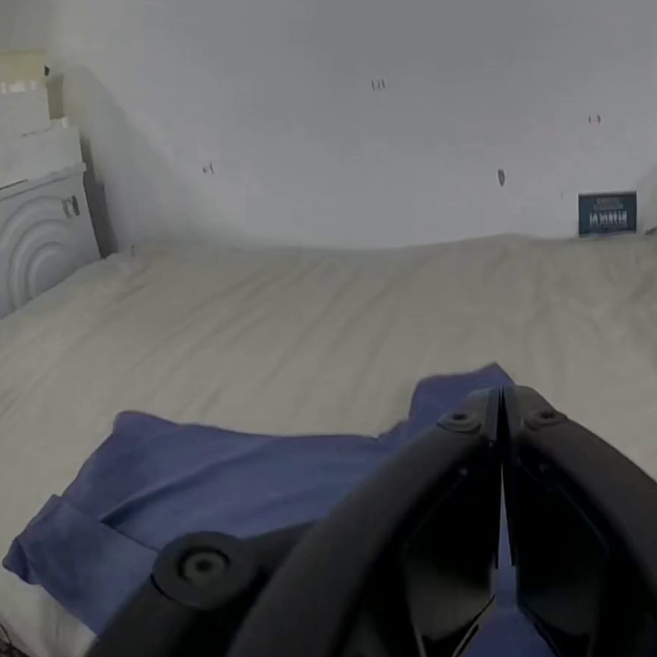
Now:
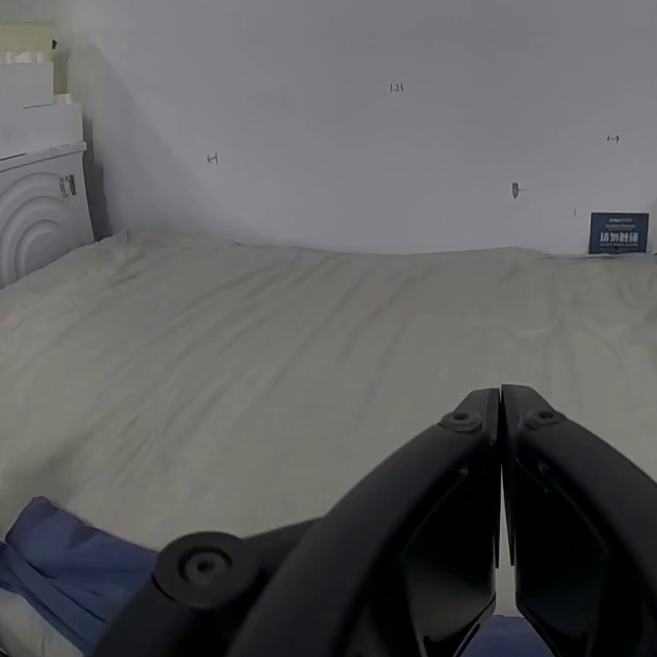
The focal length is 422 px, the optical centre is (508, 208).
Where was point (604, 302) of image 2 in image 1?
[590, 282]
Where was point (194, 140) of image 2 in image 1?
[188, 153]
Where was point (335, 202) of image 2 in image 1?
[327, 202]
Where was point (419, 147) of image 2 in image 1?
[404, 142]
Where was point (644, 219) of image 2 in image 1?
[632, 198]
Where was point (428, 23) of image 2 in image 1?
[404, 20]
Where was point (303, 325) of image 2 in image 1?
[298, 322]
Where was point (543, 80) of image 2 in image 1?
[521, 67]
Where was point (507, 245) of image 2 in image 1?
[498, 232]
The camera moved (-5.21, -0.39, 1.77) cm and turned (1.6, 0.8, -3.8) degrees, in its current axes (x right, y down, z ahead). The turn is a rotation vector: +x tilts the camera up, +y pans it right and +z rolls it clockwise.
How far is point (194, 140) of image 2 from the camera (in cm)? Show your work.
In image 1: (188, 153)
Lens distortion: too large to triangulate
Estimated depth ≈ 114.3 cm
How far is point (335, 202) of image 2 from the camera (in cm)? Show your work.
In image 1: (327, 202)
Lens distortion: too large to triangulate
Estimated depth ≈ 119.4 cm
